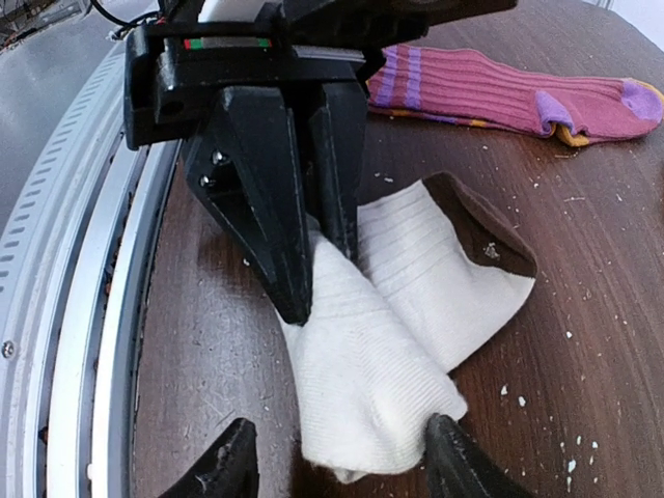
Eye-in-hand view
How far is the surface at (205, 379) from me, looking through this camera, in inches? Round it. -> approx. 5 inches
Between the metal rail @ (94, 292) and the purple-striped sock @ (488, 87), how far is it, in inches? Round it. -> approx. 11 inches
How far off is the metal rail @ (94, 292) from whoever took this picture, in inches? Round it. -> approx. 6 inches
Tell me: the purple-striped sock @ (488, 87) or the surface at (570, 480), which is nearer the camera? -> the surface at (570, 480)
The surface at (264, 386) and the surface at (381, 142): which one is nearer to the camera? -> the surface at (264, 386)
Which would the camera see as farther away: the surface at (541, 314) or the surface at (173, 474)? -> the surface at (541, 314)
